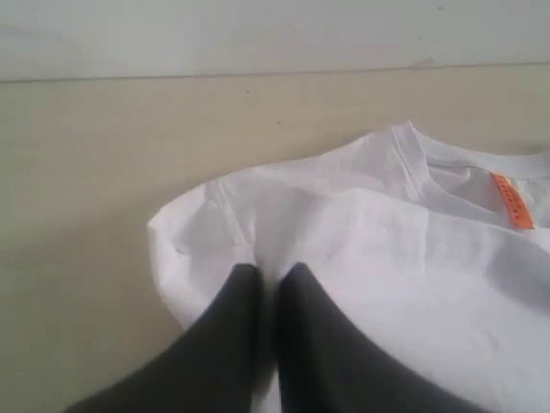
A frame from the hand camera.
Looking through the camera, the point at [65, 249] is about 11.7 in away.
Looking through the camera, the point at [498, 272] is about 12.1 in away.
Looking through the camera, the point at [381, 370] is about 2.9 in away.
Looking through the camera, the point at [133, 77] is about 14.7 in away.
